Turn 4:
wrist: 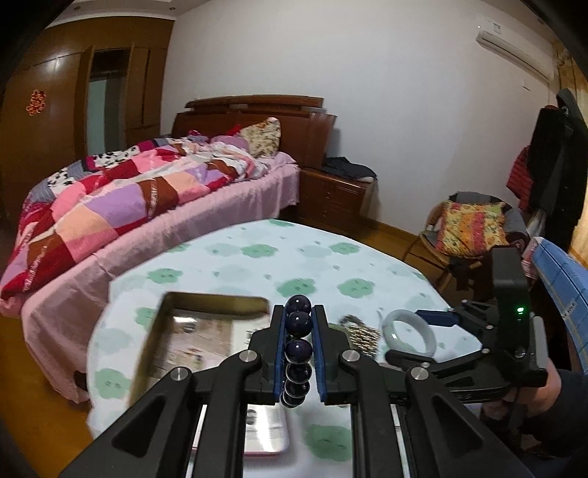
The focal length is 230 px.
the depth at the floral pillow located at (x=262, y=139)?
Maybe 164.0 centimetres.

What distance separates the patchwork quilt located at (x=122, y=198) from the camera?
Somewhere near 68.1 centimetres.

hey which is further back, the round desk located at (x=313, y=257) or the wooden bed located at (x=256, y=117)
The wooden bed is deeper.

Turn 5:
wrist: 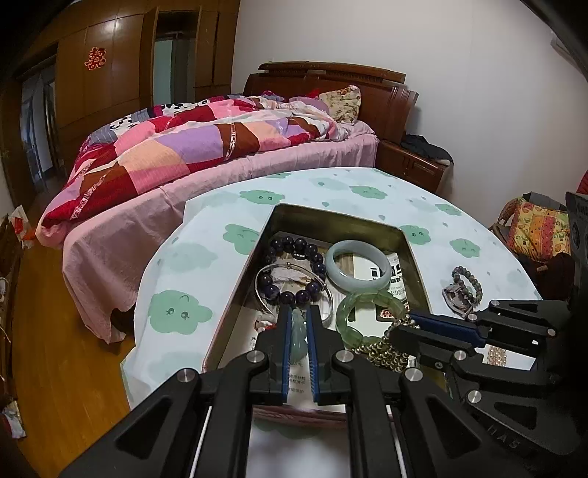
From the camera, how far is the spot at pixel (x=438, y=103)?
124.4 centimetres from the camera.

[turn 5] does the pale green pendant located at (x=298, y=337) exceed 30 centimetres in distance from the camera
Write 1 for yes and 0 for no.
0

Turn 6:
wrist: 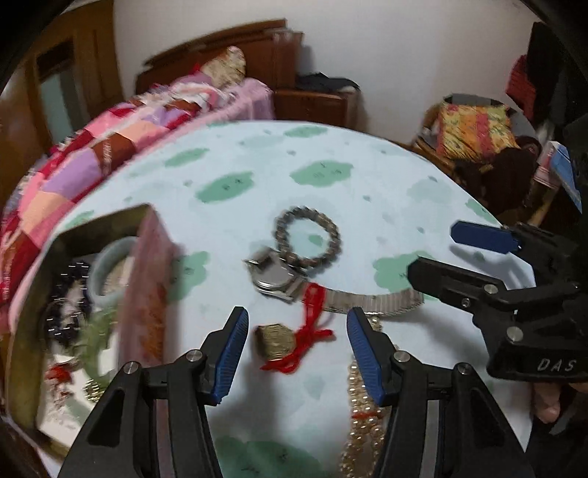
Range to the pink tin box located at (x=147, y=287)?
Somewhere near 12.0 centimetres.

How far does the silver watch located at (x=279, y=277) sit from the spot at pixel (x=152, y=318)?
My estimate is 8.9 centimetres.

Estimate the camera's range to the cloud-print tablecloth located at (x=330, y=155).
26.4 centimetres or so.

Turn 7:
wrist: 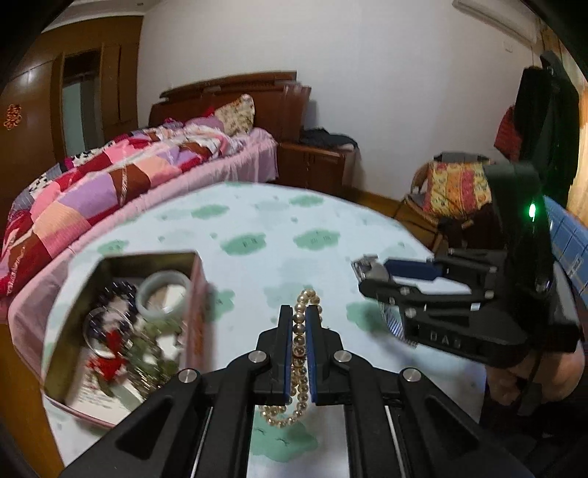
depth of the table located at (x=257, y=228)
The depth is 35.3 centimetres.

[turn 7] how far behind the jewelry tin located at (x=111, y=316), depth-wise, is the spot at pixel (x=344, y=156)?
122.8 centimetres more distance.

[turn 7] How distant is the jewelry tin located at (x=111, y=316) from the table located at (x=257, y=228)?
Best guess: 25.3 centimetres.

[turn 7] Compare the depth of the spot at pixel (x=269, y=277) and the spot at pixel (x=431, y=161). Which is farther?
I'd go with the spot at pixel (x=431, y=161).

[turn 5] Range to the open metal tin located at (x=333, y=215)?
About 24.3 centimetres from the camera.

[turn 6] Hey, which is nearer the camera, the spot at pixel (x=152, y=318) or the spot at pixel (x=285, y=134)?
It's the spot at pixel (x=152, y=318).

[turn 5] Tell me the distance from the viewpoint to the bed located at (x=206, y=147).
It's roughly 72.9 centimetres from the lens.

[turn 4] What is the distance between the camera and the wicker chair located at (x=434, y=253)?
I'd say 95.5 centimetres.

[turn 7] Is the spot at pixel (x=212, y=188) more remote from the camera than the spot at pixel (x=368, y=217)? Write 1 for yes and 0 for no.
1

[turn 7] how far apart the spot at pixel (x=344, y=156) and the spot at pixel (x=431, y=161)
My estimate is 59.2 centimetres.

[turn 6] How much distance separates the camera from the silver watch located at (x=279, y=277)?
It's about 14.9 centimetres away.

